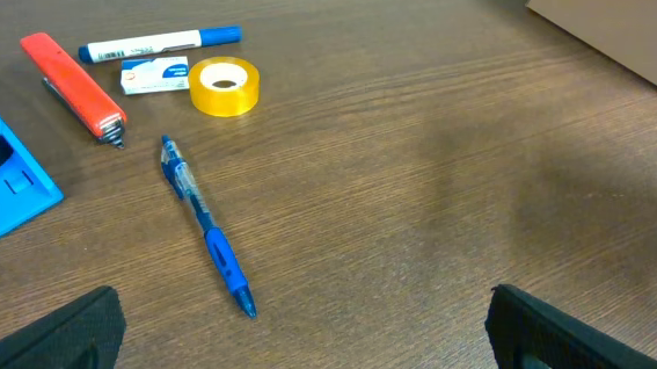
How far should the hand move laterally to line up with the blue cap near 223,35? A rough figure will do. 8 centimeters left
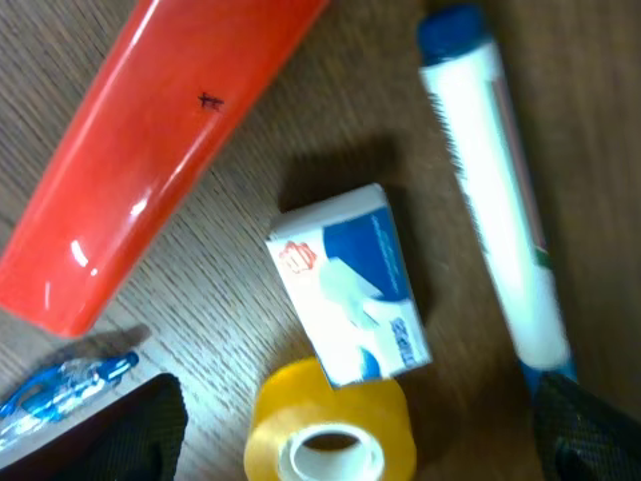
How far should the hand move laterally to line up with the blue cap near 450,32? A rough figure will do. 2 centimeters right
